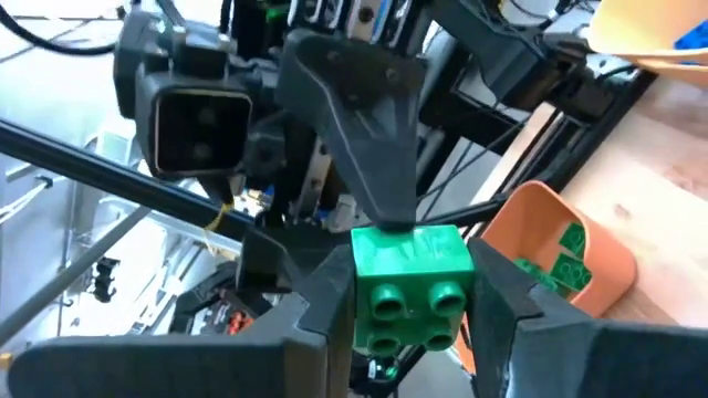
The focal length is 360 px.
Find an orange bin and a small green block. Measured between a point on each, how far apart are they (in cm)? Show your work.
Orange bin: pixel (527, 227), depth ≈ 43.3 cm
Small green block: pixel (573, 236), depth ≈ 40.1 cm
Gap in the image plane ≈ 3.8 cm
Depth gap = 43.3 - 40.1 = 3.2 cm
Total distance = √(gap in the image plane² + depth gap²) = √(3.8² + 3.2²) = 5.0 cm
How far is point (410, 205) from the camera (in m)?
0.107
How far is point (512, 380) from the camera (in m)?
0.062
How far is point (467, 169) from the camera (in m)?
0.789
